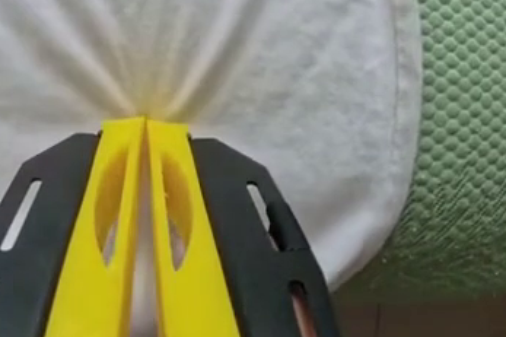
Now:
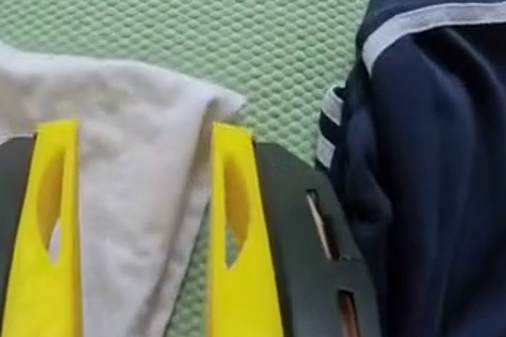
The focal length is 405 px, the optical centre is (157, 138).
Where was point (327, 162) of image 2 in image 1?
out of view
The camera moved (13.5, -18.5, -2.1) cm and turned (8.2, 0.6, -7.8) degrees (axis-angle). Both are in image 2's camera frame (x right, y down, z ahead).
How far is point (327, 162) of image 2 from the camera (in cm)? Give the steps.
Match in image 1: out of view, so can't triangulate
Depth by eye: about 20.4 cm
